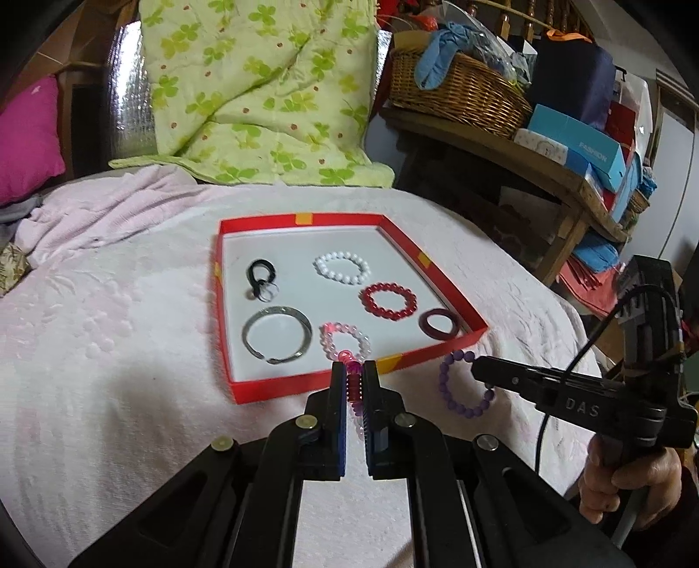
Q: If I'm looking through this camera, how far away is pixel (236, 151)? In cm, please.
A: 62 cm
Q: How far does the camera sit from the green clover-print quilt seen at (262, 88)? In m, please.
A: 0.62 m
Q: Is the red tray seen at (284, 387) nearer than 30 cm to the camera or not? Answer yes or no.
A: yes
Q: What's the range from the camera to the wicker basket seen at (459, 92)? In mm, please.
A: 520 mm
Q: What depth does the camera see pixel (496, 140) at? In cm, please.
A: 49 cm
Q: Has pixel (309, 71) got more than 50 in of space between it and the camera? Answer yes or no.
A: no
